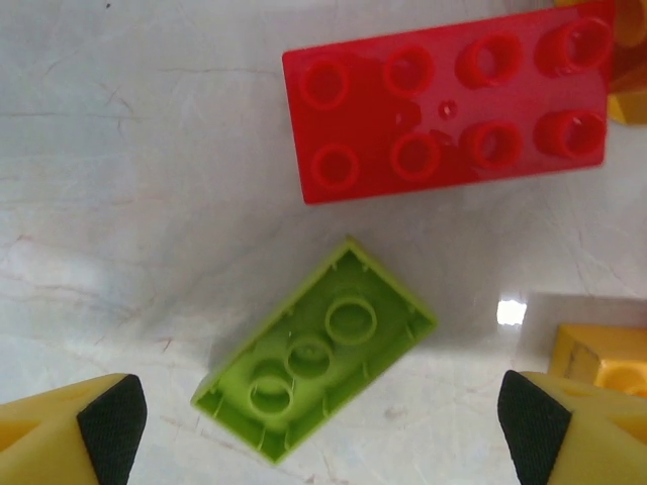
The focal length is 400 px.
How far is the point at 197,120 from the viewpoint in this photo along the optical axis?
0.328 ft

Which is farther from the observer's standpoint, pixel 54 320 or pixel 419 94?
pixel 54 320

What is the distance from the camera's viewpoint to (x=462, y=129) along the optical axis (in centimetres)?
8.0

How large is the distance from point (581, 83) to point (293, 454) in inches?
4.99

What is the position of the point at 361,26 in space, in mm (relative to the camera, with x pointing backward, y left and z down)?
(-92, -10, -51)

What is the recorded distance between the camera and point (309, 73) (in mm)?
76

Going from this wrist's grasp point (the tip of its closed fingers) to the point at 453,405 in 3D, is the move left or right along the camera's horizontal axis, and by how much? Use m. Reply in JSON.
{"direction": "right", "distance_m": 0.041}

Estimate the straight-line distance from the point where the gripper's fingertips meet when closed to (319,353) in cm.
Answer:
1.5

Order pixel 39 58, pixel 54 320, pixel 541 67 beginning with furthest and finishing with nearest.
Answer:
pixel 54 320 → pixel 39 58 → pixel 541 67

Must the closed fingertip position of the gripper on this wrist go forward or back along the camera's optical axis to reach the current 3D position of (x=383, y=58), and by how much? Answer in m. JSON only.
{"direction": "back", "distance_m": 0.017}

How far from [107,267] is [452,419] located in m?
0.113

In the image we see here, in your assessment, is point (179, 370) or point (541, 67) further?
point (179, 370)

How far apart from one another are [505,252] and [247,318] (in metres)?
0.074

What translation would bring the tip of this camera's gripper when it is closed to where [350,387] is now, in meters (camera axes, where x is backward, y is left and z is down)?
(-0.016, -0.008, 0.004)

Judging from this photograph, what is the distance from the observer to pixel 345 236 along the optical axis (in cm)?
10.7

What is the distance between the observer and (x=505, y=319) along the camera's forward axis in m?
0.112

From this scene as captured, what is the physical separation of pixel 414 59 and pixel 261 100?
0.130ft

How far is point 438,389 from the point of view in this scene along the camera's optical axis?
0.119m

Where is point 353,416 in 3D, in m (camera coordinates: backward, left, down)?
(-0.123, -0.011, 0.054)

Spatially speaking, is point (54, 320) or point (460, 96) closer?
point (460, 96)

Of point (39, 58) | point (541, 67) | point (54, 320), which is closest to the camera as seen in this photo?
point (541, 67)

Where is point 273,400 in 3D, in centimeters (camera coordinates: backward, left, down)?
(-11.2, 1.3, 4.4)

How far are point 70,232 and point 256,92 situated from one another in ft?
0.213

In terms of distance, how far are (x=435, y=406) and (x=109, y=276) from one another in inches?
4.10

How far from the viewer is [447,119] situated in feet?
0.259

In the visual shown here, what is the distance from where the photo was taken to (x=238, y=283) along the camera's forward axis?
112 millimetres

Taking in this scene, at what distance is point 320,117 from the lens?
0.260ft
